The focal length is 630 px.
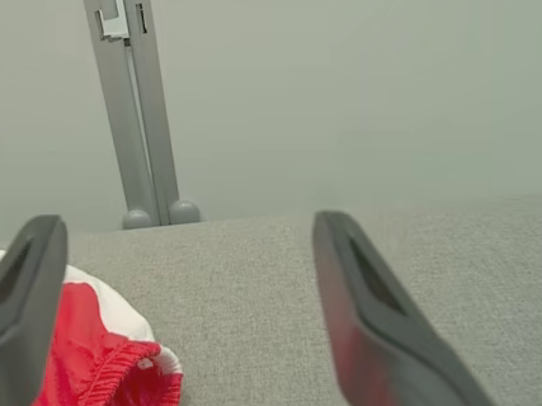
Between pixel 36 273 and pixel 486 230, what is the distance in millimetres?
379

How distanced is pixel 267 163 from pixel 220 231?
28.8 cm

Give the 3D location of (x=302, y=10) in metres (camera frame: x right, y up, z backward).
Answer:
(0.032, 0.199, -0.647)

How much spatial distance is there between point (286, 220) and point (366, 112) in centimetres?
29.6

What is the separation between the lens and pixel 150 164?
70.2 centimetres

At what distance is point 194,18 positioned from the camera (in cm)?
63.5

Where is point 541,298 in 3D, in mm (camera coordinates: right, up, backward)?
(142, -51, -361)

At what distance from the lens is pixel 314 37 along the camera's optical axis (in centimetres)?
66.1

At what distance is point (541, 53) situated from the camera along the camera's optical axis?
70.1 centimetres

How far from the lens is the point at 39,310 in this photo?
8.8cm

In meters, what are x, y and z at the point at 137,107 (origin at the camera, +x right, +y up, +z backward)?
(-0.147, 0.106, -0.671)

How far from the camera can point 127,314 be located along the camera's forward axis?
31.7 cm

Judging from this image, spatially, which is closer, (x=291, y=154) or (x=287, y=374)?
(x=287, y=374)

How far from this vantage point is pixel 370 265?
96 mm

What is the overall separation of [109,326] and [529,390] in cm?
19.4

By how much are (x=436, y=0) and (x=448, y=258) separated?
359mm

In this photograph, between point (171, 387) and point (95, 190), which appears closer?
point (171, 387)

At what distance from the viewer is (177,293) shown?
1.216 ft

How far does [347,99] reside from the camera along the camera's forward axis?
27.45 inches

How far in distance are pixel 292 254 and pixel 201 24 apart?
32.9 cm
